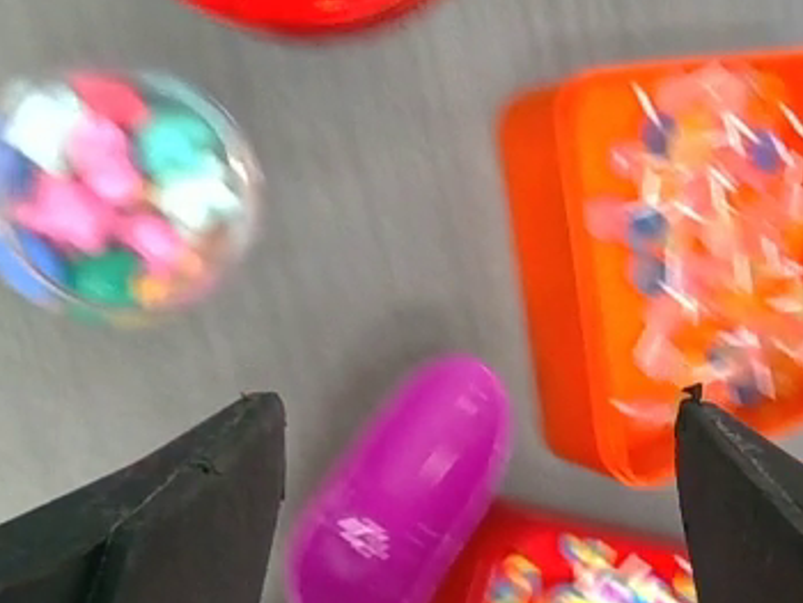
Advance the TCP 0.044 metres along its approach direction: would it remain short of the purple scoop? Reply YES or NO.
YES.
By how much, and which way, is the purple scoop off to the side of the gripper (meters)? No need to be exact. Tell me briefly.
The side-to-side move that centers the gripper on the purple scoop is 0.04 metres left.
